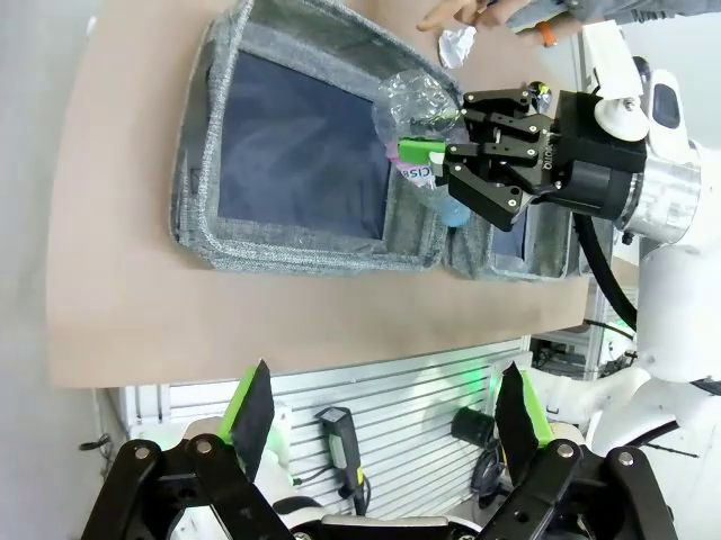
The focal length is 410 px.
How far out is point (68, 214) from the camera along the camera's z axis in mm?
259

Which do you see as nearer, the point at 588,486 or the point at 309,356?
the point at 588,486

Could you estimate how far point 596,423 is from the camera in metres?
0.814

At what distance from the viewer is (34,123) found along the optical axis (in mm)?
691

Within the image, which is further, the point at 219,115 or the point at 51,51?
the point at 51,51

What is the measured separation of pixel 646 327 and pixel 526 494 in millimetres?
306

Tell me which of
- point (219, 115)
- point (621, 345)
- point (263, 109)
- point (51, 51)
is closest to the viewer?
point (219, 115)

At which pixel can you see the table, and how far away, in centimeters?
(124, 225), 29.2 centimeters

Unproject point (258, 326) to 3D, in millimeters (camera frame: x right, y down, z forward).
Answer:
(-103, 51, 388)

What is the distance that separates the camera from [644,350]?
0.299 metres

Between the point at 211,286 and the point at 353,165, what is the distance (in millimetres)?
199

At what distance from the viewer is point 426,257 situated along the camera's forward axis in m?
0.456

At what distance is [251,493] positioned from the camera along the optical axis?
79 millimetres

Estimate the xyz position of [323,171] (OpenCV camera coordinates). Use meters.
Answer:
(-0.041, -0.106, 0.412)

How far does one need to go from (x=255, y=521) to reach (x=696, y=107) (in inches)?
123.37

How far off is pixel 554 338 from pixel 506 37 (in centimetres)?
170.4

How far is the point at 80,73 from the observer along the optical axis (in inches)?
9.59

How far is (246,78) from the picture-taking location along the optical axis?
33.7 centimetres
